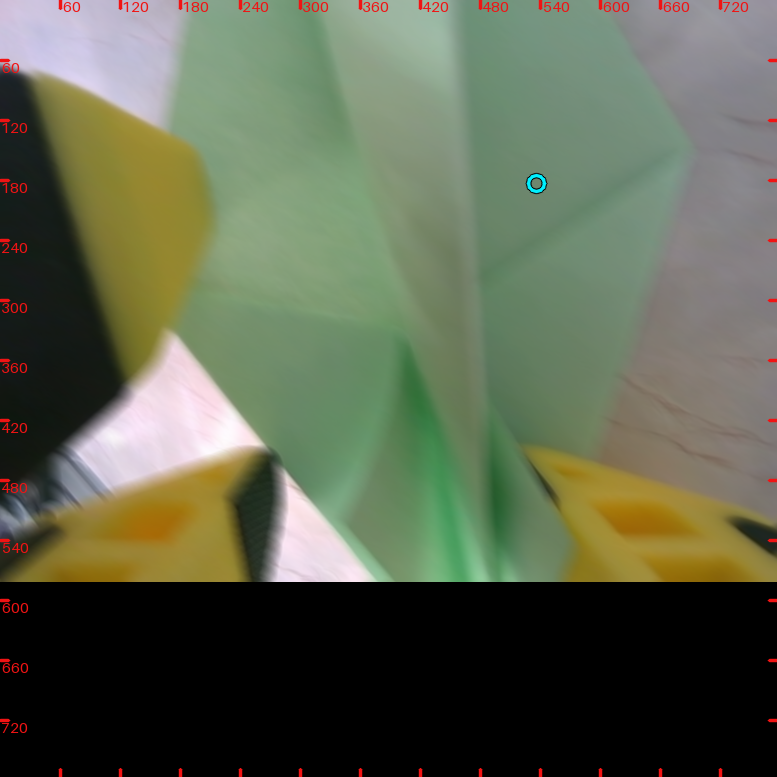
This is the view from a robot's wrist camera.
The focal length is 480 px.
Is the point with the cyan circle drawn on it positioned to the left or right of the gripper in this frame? Hmm, right.
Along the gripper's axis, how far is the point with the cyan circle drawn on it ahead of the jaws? 1.4 centimeters or so.
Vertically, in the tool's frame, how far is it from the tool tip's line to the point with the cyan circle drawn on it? Move 5.3 centimeters up.
